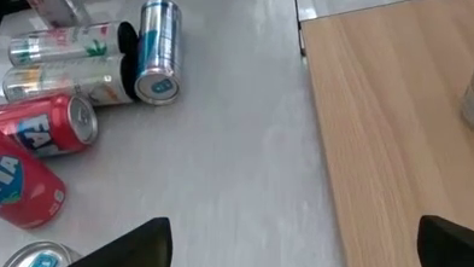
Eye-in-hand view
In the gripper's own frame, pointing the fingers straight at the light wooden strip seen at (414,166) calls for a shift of 11.9 centimeters to the right and 5.3 centimeters down.
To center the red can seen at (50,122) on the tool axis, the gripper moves 23.6 centimeters to the left and 3.8 centimeters down.
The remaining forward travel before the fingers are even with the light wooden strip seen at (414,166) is 21.8 centimeters.
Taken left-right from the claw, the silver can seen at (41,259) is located 14.8 centimeters to the left.
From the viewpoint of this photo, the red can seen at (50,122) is 41.7 centimeters away.
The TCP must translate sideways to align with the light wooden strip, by 11.9 centimeters to the right.
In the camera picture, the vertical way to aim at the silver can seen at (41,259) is down.
